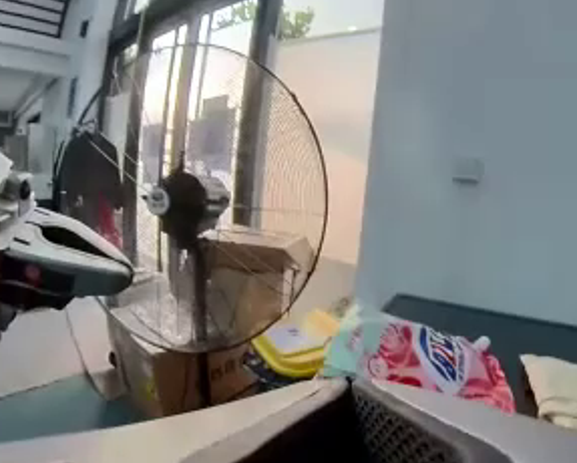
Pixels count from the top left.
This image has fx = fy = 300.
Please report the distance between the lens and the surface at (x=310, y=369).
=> That's 37.3 in.
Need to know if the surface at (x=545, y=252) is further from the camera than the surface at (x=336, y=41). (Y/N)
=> N.
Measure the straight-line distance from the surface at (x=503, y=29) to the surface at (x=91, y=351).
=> About 102.3 in.
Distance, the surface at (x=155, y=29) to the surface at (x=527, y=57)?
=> 122.8 in or so.
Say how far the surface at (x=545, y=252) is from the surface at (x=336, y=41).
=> It's about 59.1 in.
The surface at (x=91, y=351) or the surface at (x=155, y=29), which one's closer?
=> The surface at (x=91, y=351) is closer.
